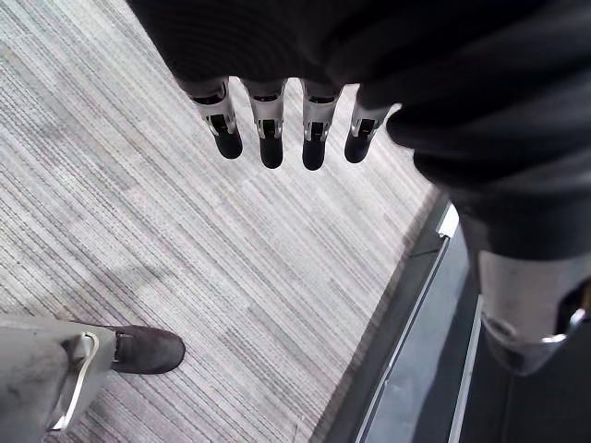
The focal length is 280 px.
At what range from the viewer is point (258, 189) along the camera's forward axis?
2.114 ft

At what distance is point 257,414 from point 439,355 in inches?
14.48

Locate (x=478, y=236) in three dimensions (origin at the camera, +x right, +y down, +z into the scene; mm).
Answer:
(47, 2, 76)

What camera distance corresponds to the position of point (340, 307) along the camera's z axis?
653mm

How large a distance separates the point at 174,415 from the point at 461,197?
54.0cm

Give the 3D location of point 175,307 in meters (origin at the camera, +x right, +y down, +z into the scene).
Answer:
(-0.225, 0.138, 0.493)

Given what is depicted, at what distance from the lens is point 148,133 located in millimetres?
566

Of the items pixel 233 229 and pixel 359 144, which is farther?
pixel 233 229

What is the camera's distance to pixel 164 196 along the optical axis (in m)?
0.544

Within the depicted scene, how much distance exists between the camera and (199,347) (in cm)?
49.0

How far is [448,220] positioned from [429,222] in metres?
0.146

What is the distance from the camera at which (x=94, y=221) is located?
478mm

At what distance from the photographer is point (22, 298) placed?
1.334ft

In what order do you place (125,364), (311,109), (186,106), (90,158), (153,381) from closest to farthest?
1. (311,109)
2. (125,364)
3. (153,381)
4. (90,158)
5. (186,106)

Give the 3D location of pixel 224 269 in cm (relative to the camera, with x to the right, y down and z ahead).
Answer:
(-15.6, 7.8, 55.3)

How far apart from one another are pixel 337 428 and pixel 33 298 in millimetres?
540

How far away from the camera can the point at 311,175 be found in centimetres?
73.5

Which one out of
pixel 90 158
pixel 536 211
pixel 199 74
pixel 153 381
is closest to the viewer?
pixel 536 211

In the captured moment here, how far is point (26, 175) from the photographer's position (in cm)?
45.3

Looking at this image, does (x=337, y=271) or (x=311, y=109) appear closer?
(x=311, y=109)

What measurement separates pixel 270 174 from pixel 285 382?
447 millimetres

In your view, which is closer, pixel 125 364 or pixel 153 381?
pixel 125 364

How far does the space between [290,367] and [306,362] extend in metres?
0.036
